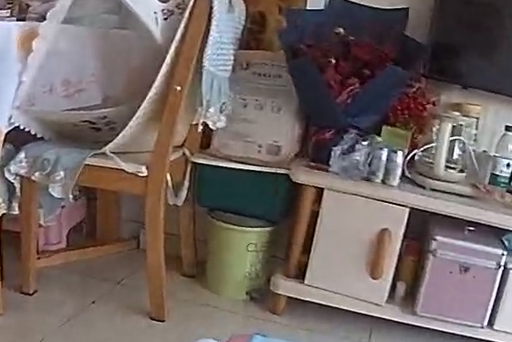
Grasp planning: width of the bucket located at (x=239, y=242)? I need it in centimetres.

~18.8 centimetres

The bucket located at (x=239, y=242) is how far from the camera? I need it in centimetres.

~168.9 centimetres

